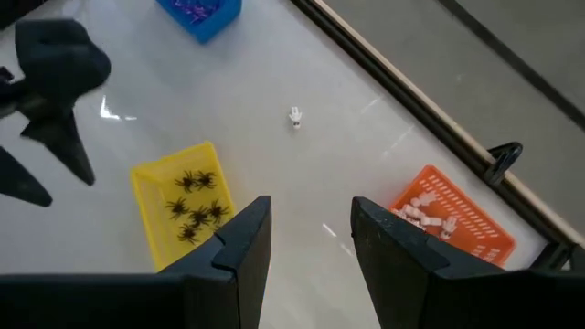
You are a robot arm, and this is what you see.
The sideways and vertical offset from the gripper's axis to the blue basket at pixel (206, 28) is 14.1cm left and 8.9cm up.
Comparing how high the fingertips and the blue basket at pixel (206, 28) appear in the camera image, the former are lower.
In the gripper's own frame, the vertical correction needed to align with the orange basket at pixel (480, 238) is 19.5cm down.
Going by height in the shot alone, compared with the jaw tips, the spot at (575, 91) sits higher.
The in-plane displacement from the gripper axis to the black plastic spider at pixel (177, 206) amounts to 17.3cm left and 15.4cm down.
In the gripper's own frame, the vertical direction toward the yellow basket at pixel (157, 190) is down.
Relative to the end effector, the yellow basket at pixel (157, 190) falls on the left.
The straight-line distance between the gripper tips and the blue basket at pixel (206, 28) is 43.7cm.
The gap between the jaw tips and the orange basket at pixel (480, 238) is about 42.2cm.
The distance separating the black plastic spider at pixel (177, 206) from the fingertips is 36.5cm.
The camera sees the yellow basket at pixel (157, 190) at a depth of 42.5cm.
